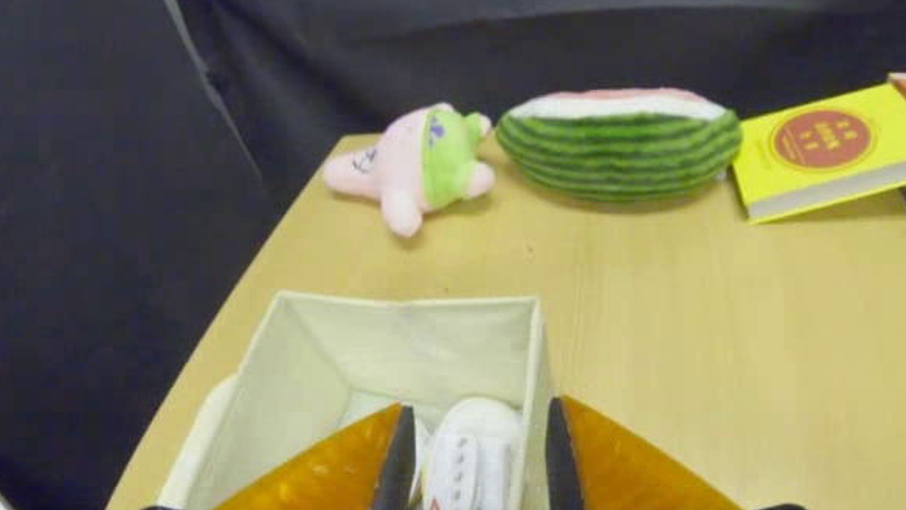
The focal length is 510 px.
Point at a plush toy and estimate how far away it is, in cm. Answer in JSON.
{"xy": [416, 168], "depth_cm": 61.4}
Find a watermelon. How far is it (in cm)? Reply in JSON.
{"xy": [616, 144], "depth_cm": 54.2}
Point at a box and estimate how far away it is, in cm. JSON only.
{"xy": [346, 358], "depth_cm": 37.9}
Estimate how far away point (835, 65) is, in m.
0.64
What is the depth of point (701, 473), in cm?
32.4
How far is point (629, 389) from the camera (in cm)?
40.0
